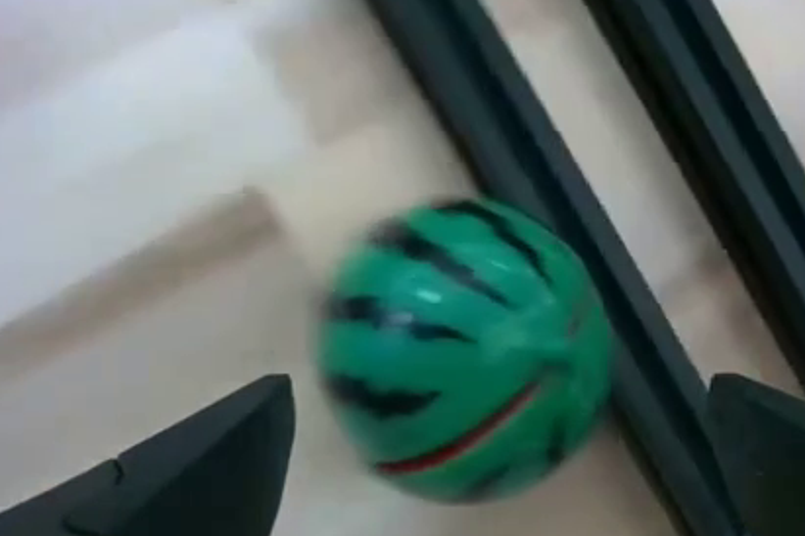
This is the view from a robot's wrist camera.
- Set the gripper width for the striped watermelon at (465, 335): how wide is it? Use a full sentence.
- Width-wise, the striped watermelon at (465, 335) comes in at 55 mm.
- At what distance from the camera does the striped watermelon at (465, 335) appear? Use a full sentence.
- Looking through the camera, the striped watermelon at (465, 335) is about 113 mm away.
